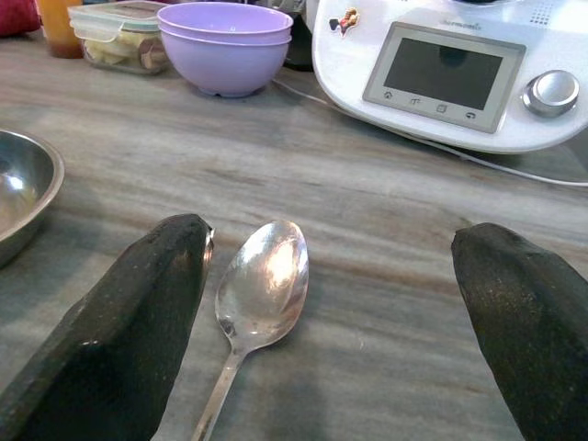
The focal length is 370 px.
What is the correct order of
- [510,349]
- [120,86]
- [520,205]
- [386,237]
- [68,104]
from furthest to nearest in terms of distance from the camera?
1. [120,86]
2. [68,104]
3. [520,205]
4. [386,237]
5. [510,349]

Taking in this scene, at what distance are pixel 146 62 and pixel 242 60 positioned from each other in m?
0.15

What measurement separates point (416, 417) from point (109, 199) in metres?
0.21

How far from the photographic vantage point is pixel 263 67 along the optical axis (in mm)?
393

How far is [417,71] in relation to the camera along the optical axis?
35.0 centimetres

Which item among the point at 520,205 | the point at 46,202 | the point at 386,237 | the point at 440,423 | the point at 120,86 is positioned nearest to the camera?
the point at 440,423

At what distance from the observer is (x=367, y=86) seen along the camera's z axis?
0.36 metres

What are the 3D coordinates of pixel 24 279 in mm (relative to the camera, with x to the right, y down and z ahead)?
(-131, 33, 179)

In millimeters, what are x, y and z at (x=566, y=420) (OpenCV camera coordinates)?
(45, 35, 61)

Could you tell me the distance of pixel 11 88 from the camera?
37.4 centimetres

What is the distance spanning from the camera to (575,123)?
0.31m

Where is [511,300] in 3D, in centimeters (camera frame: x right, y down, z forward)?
(4.5, 1.8, 7.6)

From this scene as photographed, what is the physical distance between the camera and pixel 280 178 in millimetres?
285

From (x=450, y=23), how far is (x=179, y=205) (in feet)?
1.00

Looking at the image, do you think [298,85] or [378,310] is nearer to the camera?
[378,310]

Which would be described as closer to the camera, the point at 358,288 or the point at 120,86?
the point at 358,288

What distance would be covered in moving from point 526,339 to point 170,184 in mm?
237

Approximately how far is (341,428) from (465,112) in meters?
0.29

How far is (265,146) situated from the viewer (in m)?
0.33

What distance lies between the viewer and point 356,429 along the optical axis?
13.9 centimetres

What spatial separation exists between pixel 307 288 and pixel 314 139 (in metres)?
0.19

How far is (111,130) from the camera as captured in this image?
32.1cm

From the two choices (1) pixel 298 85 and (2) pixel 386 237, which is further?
(1) pixel 298 85
